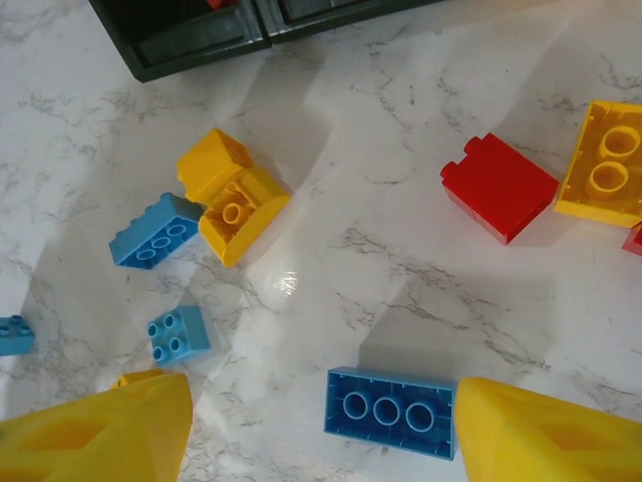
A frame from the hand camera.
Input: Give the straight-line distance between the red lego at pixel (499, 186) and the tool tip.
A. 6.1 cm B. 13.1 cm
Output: B
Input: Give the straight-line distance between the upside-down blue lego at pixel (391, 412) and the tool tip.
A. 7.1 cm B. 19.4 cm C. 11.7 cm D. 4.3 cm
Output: C
